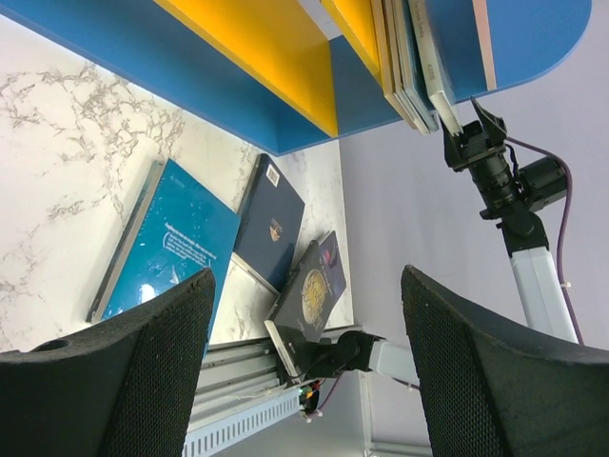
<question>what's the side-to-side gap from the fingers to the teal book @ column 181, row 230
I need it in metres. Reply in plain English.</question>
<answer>0.161 m to the left to line up with the teal book @ column 181, row 230.</answer>
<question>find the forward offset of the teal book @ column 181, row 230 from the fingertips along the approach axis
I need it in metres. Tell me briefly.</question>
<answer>That'd be 0.220 m.</answer>
